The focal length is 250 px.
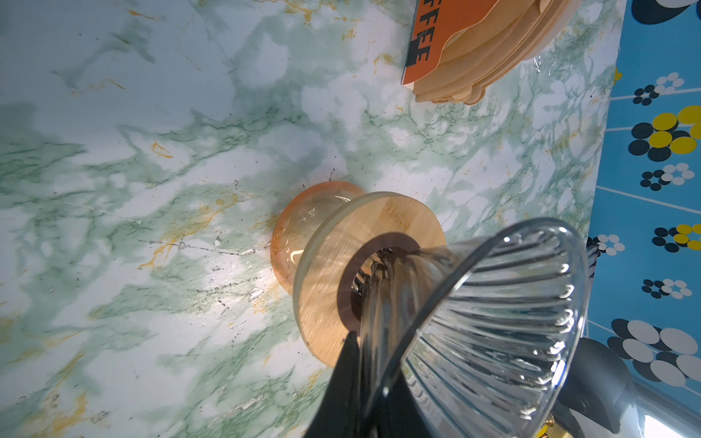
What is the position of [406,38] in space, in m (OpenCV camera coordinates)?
(0.037, -0.141, 0.225)

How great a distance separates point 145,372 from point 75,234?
0.104m

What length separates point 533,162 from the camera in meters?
0.365

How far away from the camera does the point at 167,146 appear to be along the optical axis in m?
0.159

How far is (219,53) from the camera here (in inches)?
6.38

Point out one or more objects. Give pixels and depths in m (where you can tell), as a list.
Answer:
- carafe [299,227]: 0.205 m
- dripper [493,303]

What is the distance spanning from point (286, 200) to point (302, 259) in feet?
0.314

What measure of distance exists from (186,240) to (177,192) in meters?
0.033

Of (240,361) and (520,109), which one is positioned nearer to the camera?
(240,361)

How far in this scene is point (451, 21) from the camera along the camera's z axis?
0.616 ft

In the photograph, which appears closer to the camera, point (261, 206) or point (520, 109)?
point (261, 206)

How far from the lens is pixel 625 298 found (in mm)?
540

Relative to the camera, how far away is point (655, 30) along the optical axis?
0.416 metres

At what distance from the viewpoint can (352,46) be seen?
7.98 inches

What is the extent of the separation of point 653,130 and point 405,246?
1.976ft

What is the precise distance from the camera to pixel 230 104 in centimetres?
17.1

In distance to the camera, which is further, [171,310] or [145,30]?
[171,310]

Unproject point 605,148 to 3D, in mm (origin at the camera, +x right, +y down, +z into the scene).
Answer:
(493, -104, 504)
